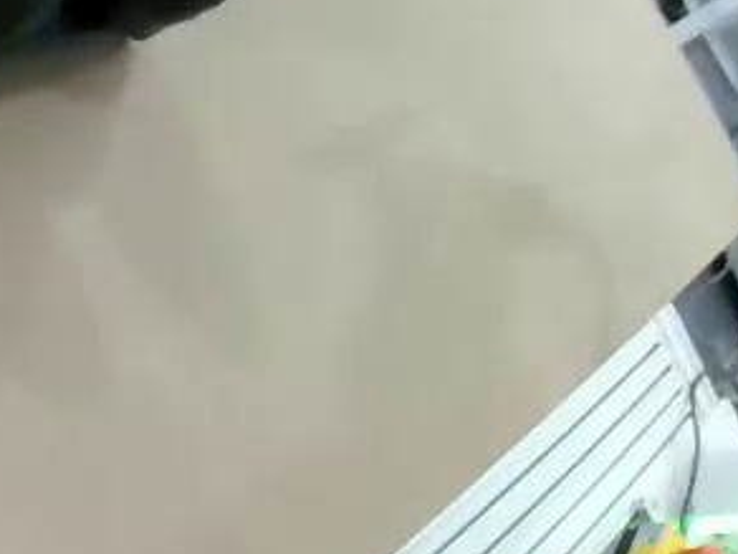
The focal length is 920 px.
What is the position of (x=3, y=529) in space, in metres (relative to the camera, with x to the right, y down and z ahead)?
(-0.169, 0.117, 0.392)

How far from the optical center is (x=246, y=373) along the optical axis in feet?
1.658

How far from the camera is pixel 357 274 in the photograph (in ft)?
1.912

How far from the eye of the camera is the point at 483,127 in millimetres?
719

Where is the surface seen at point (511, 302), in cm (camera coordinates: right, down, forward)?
(10.5, 1.8, 66.7)

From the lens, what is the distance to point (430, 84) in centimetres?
69.6

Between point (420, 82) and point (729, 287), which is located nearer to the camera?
point (420, 82)

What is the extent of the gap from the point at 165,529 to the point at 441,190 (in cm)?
32.6

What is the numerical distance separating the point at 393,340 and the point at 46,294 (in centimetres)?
22.7

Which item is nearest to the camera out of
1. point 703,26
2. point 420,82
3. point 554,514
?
point 420,82

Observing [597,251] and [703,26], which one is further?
[703,26]

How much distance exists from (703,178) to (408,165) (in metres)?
0.440

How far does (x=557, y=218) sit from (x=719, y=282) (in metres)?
2.109

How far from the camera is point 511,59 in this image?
30.70 inches

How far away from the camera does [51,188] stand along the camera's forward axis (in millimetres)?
468

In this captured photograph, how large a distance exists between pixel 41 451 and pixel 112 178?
0.524 feet

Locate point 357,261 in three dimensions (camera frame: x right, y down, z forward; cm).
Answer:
(-0.7, -1.0, 58.6)

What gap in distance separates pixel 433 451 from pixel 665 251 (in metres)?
0.378

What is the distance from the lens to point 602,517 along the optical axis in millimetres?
864

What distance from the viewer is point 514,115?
2.459ft

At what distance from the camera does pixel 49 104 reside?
0.485m

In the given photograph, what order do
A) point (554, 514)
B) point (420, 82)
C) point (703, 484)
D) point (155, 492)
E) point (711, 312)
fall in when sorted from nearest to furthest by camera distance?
point (155, 492) < point (420, 82) < point (554, 514) < point (703, 484) < point (711, 312)

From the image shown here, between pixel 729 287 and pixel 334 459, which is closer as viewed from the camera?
pixel 334 459
